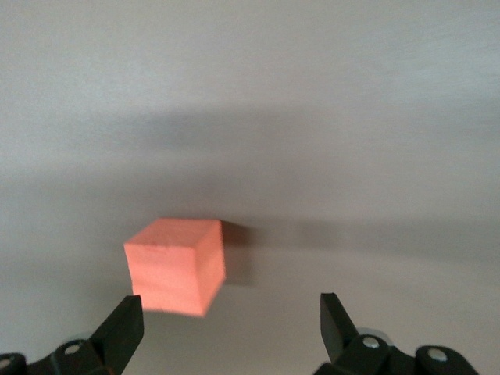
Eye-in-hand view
camera to the block at (x=176, y=266) distance pls
[A] 436 mm
[B] 108 mm
[C] 217 mm
Answer: [C] 217 mm
Does the block at (x=176, y=266) measure wider than 100 mm across?
[A] Yes
[B] No
Answer: [B] No
